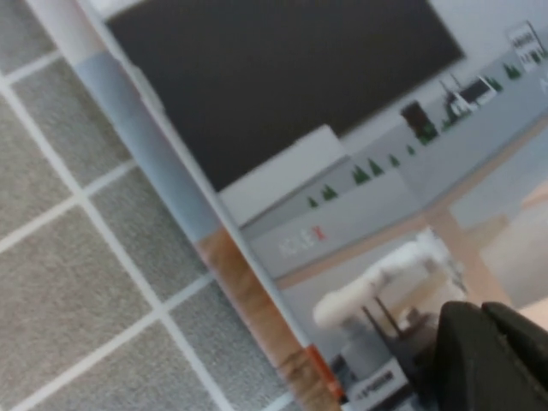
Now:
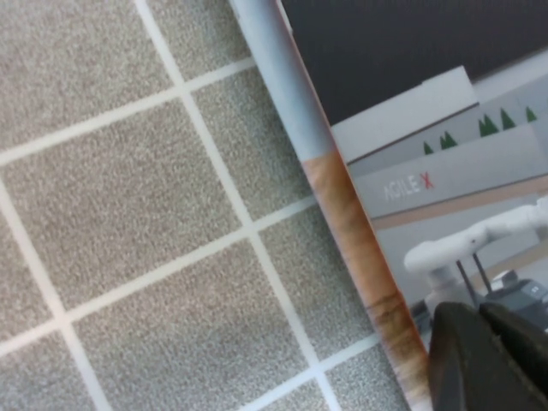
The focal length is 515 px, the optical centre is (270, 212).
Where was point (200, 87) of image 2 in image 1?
[96, 191]
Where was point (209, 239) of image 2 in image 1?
[123, 327]
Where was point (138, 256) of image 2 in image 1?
[61, 354]
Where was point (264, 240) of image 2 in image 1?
[175, 318]
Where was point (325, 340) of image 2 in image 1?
[246, 402]
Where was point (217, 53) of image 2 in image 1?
[108, 158]
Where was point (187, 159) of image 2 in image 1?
[93, 258]
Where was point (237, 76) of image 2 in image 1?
[129, 174]
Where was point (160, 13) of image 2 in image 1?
[51, 134]
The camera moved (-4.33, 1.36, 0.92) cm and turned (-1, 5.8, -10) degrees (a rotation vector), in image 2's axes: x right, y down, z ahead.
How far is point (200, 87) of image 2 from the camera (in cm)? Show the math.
Match in image 1: (96, 191)
Lens distortion: small
With the camera's turn undone = (96, 191) rotated by (1, -5.8, 10) degrees = (43, 145)
Parallax in x = 43 - 200 = -157 px
Pixels from centre = 43 - 270 = -227 px
Depth = (focal length * move right - pixels from centre * move ahead) / parallax = (515 * (-4.33) - (-227) * 0.92) / (-157) = (-2229.95 - (-208.84)) / (-157) = -2021.11 / (-157) = 12.9 cm
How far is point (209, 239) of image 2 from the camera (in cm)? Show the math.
Match in image 1: (123, 327)
Lens distortion: small
With the camera's turn undone = (123, 327) rotated by (1, -5.8, 10) degrees = (48, 289)
Parallax in x = 48 - 209 = -161 px
Pixels from centre = 48 - 270 = -222 px
Depth = (focal length * move right - pixels from centre * move ahead) / parallax = (515 * (-4.33) - (-222) * 0.92) / (-161) = (-2229.95 - (-204.24)) / (-161) = -2025.71 / (-161) = 12.6 cm
